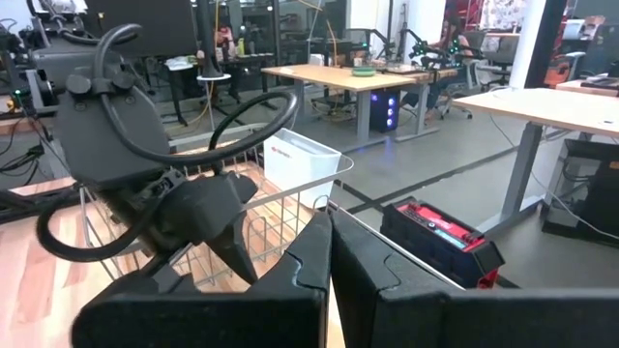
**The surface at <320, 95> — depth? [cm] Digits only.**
479

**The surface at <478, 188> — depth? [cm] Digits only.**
239

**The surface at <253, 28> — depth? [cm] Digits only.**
453

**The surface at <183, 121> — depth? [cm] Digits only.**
399

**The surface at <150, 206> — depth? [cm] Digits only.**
26

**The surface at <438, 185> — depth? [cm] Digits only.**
247

